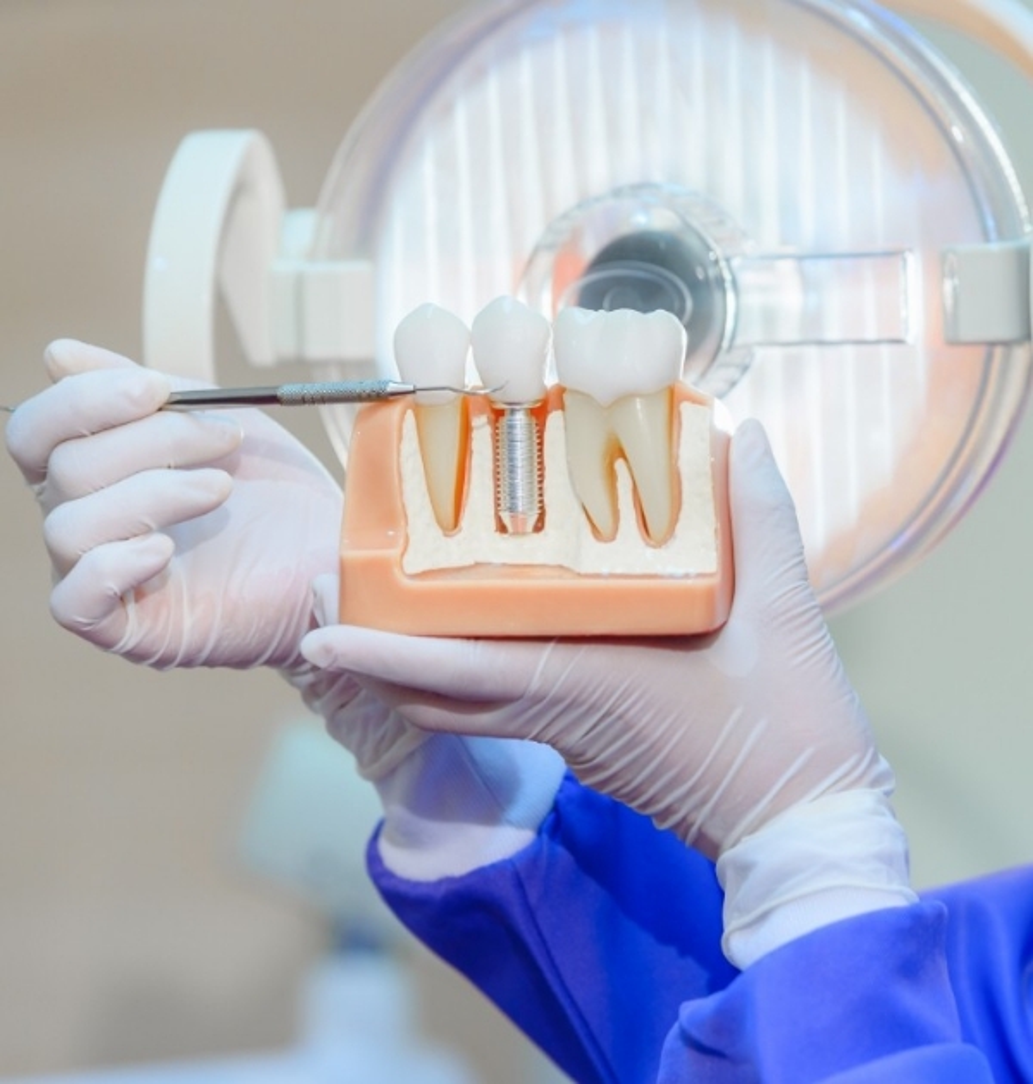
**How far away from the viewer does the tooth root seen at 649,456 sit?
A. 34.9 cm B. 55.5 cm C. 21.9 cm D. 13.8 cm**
B

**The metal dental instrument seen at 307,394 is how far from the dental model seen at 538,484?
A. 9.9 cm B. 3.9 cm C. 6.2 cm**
C

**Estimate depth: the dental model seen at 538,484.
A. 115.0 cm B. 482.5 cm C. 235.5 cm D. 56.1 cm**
D

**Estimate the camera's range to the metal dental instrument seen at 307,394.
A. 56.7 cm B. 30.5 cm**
A

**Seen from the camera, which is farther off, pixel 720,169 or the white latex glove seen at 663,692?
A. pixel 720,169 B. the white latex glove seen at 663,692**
A

